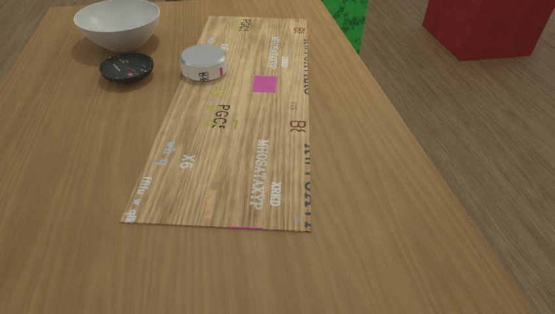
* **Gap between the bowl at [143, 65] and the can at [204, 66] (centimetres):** 4.8
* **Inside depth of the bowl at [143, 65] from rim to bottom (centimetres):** 2.1
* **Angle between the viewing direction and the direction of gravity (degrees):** 48
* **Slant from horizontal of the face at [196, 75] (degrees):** 90
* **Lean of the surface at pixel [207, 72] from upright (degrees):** 0
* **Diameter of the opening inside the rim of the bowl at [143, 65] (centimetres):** 9.2
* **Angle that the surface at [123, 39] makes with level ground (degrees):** 62
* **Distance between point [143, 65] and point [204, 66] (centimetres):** 13.9
